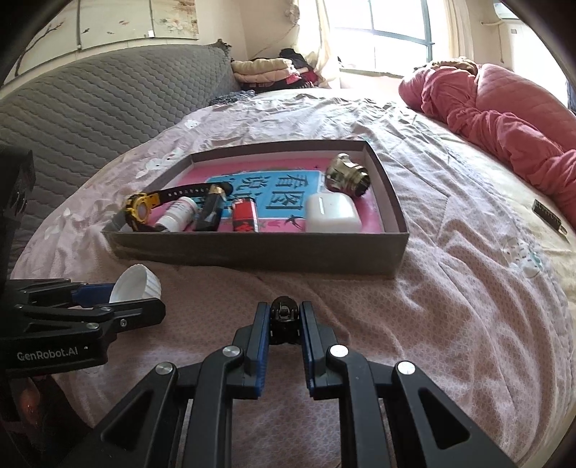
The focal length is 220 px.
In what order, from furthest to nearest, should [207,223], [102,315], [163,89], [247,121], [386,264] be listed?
[163,89] > [247,121] > [207,223] > [386,264] > [102,315]

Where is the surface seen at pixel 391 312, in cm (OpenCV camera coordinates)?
(6.9, 4.0, 13.0)

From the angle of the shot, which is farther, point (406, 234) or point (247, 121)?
point (247, 121)

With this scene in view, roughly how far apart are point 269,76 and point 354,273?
1.948 metres

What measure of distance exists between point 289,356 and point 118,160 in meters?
0.850

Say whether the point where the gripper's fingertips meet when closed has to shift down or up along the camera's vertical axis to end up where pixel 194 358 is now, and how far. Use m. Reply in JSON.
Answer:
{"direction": "down", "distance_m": 0.034}

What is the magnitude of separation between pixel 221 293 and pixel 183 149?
484 millimetres

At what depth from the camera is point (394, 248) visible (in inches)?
5.31

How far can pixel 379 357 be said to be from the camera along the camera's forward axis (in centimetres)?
11.1

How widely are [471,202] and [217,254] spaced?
0.976 ft

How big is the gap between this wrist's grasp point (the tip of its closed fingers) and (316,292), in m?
0.032

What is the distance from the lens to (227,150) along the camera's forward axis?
33.6 centimetres

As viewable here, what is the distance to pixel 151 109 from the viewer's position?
0.755m

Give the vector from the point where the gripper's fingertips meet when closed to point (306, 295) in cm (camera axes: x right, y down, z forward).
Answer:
(1.3, -0.7, 2.1)

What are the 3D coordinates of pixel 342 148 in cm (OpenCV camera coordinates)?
(8.5, -15.5, 29.9)

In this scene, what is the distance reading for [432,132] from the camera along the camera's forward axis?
0.414 metres

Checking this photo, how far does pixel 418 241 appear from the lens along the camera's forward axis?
0.165m

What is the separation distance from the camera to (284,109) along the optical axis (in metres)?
0.653

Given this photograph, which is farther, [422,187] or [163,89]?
[163,89]

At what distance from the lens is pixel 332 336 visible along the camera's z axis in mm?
90

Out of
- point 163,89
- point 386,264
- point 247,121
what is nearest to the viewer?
point 386,264

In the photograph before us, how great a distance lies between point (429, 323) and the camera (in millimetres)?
118

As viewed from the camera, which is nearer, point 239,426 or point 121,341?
point 239,426

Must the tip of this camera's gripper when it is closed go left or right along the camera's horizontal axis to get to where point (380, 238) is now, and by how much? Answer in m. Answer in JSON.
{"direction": "right", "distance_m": 0.059}

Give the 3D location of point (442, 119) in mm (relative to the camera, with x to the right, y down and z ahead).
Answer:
(592, -499, 563)

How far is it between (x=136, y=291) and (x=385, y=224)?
0.685 ft

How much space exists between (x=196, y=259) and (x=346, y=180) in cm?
15.4
